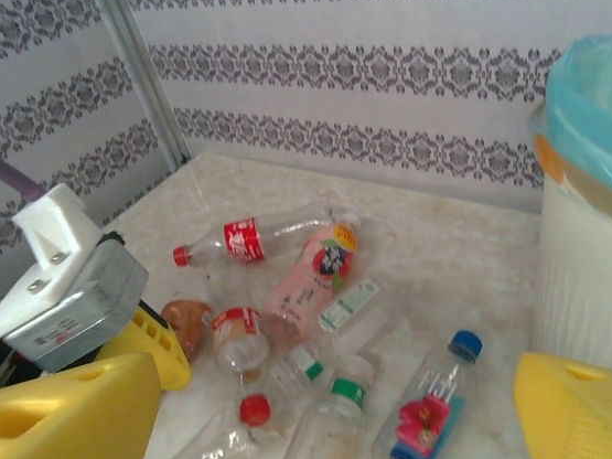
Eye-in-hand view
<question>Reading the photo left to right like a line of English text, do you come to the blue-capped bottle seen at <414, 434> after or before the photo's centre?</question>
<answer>After</answer>
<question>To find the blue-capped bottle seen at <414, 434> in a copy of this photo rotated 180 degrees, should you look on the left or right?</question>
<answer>Left</answer>
